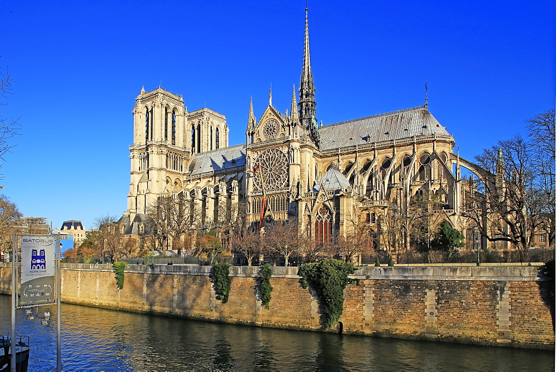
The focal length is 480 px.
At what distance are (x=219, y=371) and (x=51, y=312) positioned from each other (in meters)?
27.0

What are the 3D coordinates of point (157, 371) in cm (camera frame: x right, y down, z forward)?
(-667, 1023, 2642)

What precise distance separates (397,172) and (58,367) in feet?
178

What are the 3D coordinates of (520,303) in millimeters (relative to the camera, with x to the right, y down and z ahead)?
(14429, 6991, 28484)

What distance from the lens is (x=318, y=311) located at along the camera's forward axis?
34812 millimetres

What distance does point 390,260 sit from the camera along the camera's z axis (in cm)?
3666

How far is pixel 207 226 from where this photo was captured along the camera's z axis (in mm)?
73500

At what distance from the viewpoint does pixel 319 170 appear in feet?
244

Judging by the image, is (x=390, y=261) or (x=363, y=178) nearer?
(x=390, y=261)

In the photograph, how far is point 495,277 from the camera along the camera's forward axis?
97.0 feet

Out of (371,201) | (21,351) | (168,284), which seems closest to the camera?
(21,351)

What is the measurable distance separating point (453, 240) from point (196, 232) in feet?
134

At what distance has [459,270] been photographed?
30797 millimetres

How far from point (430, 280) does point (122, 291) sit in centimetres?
3123

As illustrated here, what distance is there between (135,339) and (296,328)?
11523mm

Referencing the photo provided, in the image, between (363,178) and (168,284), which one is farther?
(363,178)

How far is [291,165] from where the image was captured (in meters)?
66.1

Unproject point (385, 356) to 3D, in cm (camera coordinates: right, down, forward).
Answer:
(623, 989, 2789)

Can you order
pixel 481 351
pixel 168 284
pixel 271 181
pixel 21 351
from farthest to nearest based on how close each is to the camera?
pixel 271 181 → pixel 168 284 → pixel 481 351 → pixel 21 351

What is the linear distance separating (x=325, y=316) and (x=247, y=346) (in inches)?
252

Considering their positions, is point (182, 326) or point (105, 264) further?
point (105, 264)

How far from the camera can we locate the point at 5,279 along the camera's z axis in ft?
210

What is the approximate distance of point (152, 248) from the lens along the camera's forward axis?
7625cm
